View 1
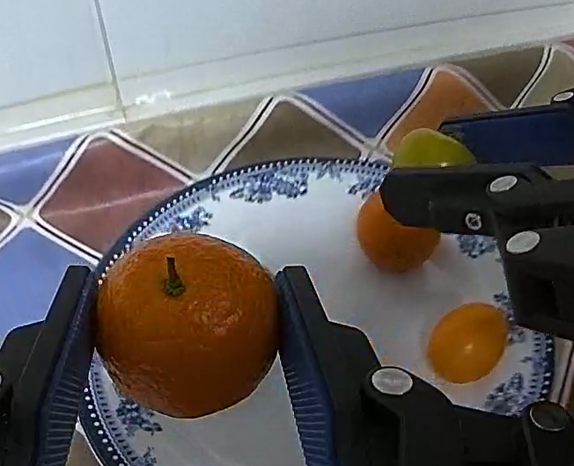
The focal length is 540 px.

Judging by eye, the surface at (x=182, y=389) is 104 millimeters from the camera.
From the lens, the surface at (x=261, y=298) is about 112 millimeters away.
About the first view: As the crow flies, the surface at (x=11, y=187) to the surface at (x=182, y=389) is 235 millimeters.
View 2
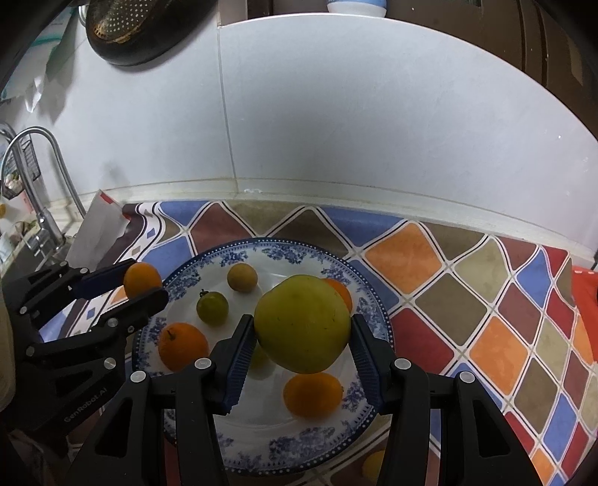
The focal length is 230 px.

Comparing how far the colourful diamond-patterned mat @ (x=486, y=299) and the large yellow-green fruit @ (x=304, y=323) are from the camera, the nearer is the large yellow-green fruit.
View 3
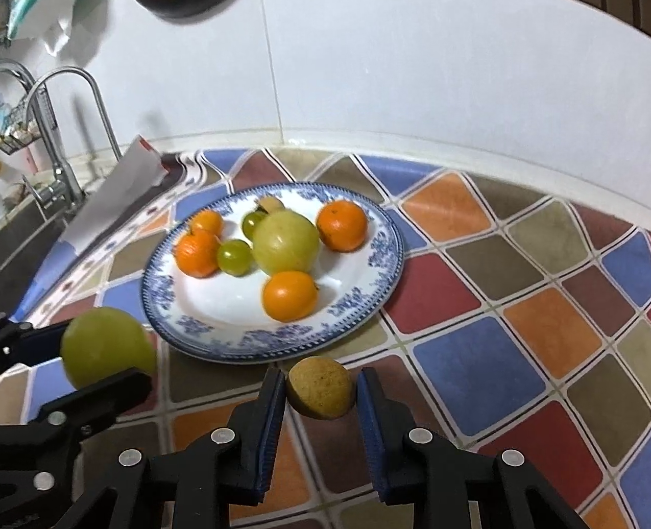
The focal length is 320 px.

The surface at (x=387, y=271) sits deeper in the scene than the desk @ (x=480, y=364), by 51 millimeters.
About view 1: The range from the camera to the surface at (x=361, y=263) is 274 millimeters.
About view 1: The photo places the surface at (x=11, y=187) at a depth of 285 millimeters.
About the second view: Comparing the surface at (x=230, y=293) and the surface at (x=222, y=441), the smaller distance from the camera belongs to the surface at (x=222, y=441).
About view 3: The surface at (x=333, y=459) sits 137 millimeters from the camera.
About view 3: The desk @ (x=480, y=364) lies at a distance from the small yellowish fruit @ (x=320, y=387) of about 117 millimeters.
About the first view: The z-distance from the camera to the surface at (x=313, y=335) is 99 millimeters.
